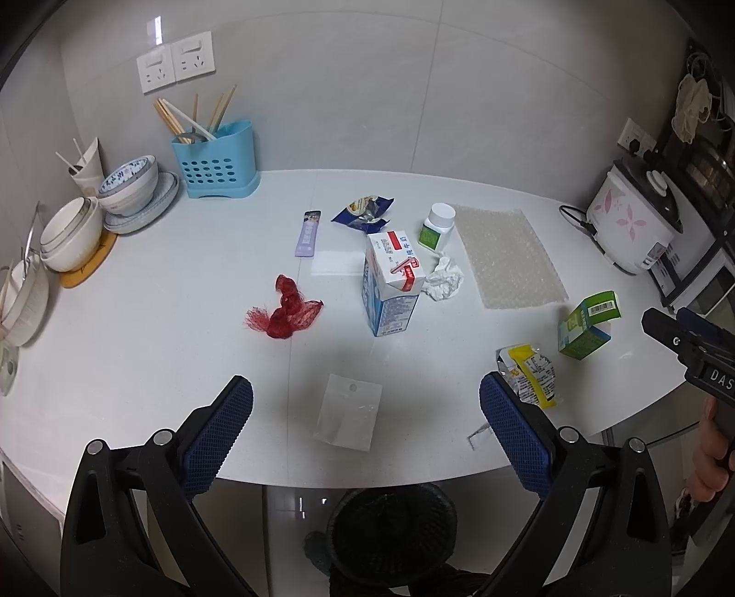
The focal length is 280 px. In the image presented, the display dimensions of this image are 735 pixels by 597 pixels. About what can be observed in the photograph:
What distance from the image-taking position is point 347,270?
0.396 meters

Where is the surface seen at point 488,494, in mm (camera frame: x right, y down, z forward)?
(511, 797, 883)

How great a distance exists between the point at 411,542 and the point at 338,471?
582 millimetres

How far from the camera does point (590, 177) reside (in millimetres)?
507

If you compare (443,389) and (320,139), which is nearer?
(443,389)

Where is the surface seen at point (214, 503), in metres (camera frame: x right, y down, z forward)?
(-0.352, 0.473, 0.465)

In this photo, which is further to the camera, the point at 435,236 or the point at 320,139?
the point at 320,139

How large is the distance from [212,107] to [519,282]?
0.637 meters

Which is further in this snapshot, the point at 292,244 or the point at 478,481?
the point at 478,481

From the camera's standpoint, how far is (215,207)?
18.13 inches

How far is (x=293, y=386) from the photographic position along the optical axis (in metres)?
0.298

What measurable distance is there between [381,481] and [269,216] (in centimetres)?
42.6

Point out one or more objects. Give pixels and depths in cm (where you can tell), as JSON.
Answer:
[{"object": "red mesh net", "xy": [285, 312]}, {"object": "blue-and-white milk carton", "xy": [391, 285], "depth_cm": 25.7}, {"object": "white table", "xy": [138, 321], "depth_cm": 31.8}]

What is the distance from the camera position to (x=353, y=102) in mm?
418

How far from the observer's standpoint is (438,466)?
0.848 ft

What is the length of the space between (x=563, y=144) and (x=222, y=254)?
0.733 meters

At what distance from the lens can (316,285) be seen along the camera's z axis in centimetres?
37.7

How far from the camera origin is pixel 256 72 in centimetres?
34.5
